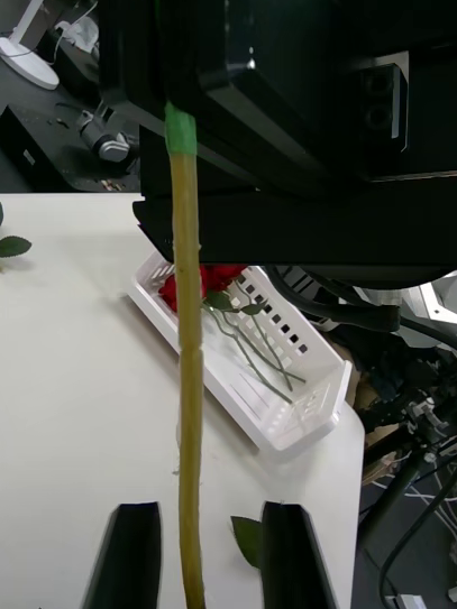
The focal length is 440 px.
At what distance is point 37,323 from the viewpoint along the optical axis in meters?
0.500

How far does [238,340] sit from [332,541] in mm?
346

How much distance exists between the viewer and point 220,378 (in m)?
0.627

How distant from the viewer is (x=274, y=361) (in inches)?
32.99

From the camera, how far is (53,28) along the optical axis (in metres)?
3.430

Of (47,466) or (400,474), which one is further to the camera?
(400,474)

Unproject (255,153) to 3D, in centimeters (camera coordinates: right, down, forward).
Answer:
(0.5, -2.7, 7.7)

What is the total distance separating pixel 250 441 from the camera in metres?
0.648

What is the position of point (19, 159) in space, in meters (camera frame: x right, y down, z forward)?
(-1.022, -0.711, 2.098)

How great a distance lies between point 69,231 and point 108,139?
1.804 meters

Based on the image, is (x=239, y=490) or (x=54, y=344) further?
(x=239, y=490)

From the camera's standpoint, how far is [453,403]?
108.9cm

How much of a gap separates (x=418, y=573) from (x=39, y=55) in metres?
4.272

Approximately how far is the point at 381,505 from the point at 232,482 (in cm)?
70.2

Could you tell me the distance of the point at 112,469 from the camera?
0.443 m

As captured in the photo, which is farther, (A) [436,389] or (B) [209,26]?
(A) [436,389]

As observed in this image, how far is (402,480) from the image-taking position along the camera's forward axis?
1.087m
